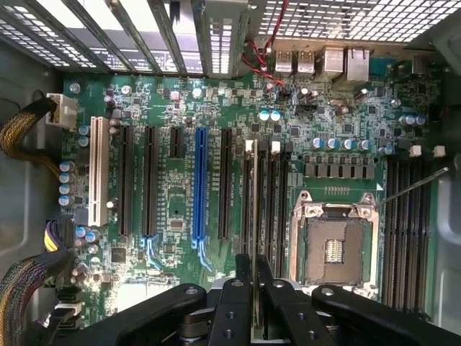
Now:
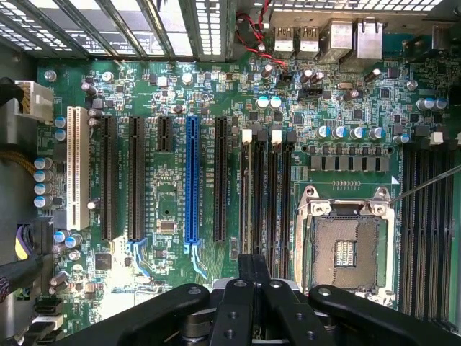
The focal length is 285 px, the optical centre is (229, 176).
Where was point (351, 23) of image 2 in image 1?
[342, 50]
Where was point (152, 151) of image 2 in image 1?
[164, 157]
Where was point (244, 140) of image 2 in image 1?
[247, 149]
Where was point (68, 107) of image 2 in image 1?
[92, 117]
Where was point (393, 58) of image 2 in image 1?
[379, 78]
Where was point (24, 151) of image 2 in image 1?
[51, 155]
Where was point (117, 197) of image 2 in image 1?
[132, 197]
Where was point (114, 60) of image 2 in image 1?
[132, 75]
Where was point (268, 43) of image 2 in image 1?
[269, 63]
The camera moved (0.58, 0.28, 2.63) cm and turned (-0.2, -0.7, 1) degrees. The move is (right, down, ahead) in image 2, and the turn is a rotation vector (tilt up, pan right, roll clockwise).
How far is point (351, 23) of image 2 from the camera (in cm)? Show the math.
Same point in image 1: (342, 50)
Lens distortion: small
Without the rotation = (342, 50) rotated by (0.2, 0.7, -1) degrees = (344, 46)
Shift in y = 46 - 23 = 23 px
Pixels from centre = 46 - 176 = -130 px
Depth = (focal length * move down - pixels from centre * move ahead) / shift = (285 * 0.28 - (-130) * 2.63) / 23 = (79.8 - (-341.9)) / 23 = 421.7 / 23 = 18.3 cm
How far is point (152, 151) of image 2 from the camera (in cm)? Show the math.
Same point in image 1: (164, 157)
Lens distortion: small
Without the rotation = (164, 157) rotated by (0.2, 0.7, -1) degrees = (167, 157)
Shift in x = 167 - 152 = 15 px
Pixels from centre = 167 - 229 = -62 px
Depth = (focal length * move right - pixels from centre * move ahead) / shift = (285 * 0.58 - (-62) * 2.63) / 15 = (165.3 - (-163.06)) / 15 = 328.36 / 15 = 21.9 cm
